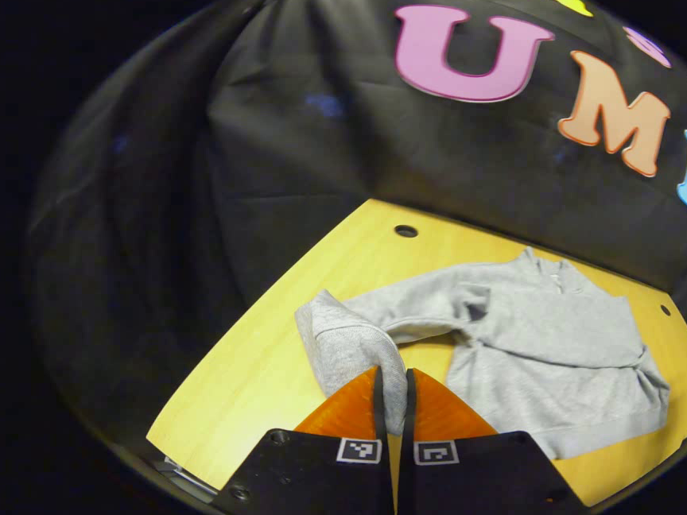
more distant: the spot at (513,313) or the spot at (214,414): spot at (513,313)
farther item, the spot at (459,202) vs the spot at (375,307): spot at (459,202)
relative depth the spot at (350,115) wrt the spot at (452,416) (millimeters): 430
the spot at (452,416) → the spot at (459,202) length (millimeters): 566
